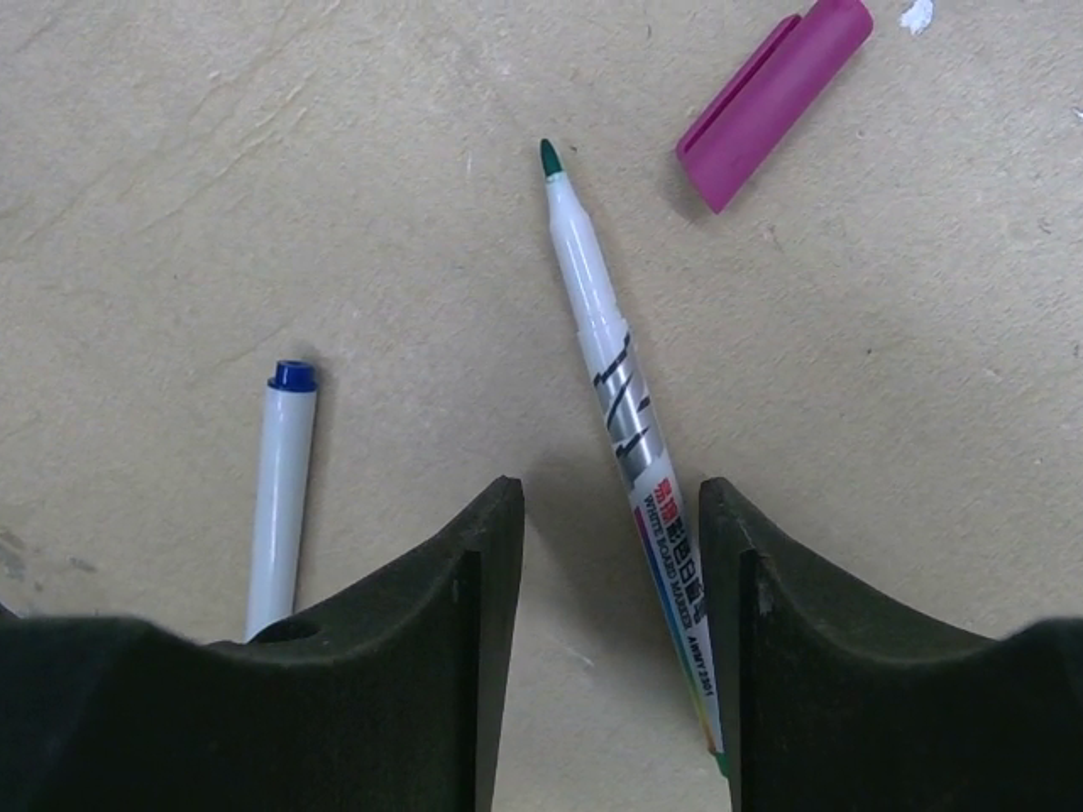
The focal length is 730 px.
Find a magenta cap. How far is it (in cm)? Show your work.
Position in the image: (791, 68)
Edge pixels: (740, 67), (800, 117)
Size in the image = √((800 - 740)² + (117 - 67)²) = 78 px
Physical size ≈ 1.4 cm
Depth = focal length × physical size / size in the image = 730 × 1.4 / 78 = 13.1 cm
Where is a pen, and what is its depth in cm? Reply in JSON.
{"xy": [642, 455], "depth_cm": 14.3}
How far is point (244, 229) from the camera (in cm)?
15.3
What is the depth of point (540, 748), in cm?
16.8
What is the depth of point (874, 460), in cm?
14.7
